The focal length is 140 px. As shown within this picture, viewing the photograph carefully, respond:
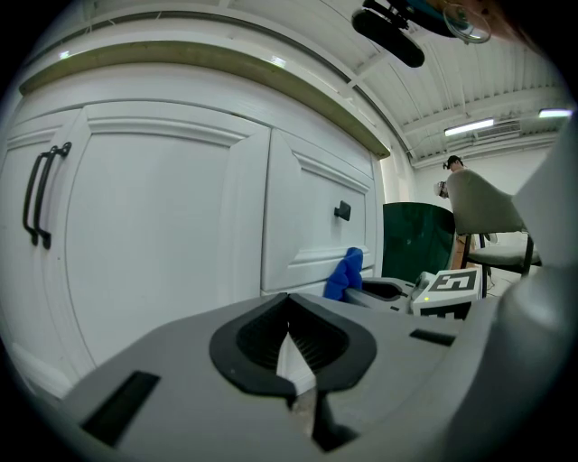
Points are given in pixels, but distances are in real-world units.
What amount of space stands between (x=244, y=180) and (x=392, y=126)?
356.9 cm

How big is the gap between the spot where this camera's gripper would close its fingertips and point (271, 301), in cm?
2.6

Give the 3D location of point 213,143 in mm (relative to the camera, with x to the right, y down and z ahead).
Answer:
(-87, -101, 133)

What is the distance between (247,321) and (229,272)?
0.084m

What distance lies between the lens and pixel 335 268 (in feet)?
0.727

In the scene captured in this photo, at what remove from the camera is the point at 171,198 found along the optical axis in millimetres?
112

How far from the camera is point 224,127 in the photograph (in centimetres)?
13.4

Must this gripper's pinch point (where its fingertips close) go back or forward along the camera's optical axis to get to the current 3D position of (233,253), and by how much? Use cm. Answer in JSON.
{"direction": "forward", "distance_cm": 3.2}

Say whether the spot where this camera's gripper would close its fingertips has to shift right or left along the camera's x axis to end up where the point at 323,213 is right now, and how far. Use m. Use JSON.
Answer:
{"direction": "right", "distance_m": 0.051}

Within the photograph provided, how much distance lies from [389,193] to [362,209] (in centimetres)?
226.7

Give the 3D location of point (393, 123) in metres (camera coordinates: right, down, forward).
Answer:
(2.111, -2.150, 1.905)

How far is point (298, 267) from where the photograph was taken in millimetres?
183

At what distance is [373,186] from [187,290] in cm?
42.2

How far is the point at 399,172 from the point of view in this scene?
7.447 feet

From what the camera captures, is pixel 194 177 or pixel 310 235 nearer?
pixel 194 177

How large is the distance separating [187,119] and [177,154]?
4.7 cm

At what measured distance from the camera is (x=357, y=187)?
272mm

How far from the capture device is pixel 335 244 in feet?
0.770

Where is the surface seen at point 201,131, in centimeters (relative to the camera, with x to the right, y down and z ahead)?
(-9.9, -11.4, 12.1)

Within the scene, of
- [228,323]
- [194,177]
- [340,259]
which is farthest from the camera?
[340,259]

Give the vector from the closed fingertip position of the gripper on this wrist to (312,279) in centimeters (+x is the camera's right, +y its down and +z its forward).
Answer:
(2.9, 2.1, 8.6)

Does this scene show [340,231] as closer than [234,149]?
No

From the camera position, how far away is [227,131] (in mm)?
136

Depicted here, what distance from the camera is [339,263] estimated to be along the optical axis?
0.212m

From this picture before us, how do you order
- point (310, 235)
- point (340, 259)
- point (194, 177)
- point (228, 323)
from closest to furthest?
point (228, 323), point (194, 177), point (310, 235), point (340, 259)

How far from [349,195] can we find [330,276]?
0.546 ft

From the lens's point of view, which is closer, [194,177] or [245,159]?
[194,177]
